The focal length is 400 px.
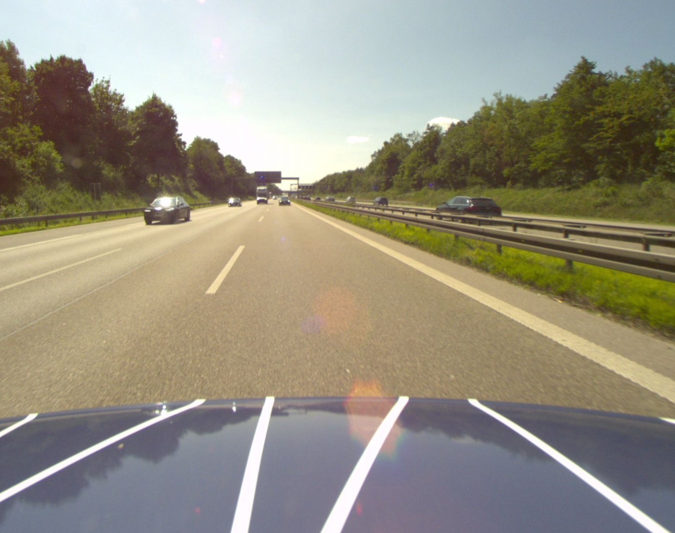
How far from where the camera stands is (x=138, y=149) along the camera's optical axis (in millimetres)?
50821

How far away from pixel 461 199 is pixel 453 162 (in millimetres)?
11757

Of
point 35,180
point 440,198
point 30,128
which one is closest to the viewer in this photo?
point 35,180

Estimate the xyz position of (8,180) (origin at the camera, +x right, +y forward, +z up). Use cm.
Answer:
(-2514, 2580, 625)

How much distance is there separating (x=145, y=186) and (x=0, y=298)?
51846 millimetres

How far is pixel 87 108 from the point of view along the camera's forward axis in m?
40.1

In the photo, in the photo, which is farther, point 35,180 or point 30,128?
point 30,128

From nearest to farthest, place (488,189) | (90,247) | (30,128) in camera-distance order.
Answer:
(90,247) → (30,128) → (488,189)

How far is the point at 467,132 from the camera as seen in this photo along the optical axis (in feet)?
231

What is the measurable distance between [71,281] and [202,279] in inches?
107

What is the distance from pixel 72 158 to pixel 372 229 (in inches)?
1437

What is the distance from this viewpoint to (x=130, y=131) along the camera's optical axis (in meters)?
50.6

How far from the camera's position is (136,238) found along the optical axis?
50.6 feet

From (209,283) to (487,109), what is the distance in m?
58.1

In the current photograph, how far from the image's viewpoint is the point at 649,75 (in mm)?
41678

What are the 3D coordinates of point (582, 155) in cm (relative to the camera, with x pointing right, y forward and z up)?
(2465, 4453, 1186)

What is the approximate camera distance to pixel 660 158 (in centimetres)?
3684

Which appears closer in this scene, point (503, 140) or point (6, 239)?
point (6, 239)

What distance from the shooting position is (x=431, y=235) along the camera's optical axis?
41.1ft

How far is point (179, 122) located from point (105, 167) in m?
17.9

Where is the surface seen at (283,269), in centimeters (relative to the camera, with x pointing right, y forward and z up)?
(-128, 888, -6)

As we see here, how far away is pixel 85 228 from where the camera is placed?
68.7 ft

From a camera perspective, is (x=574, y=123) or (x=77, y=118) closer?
(x=77, y=118)
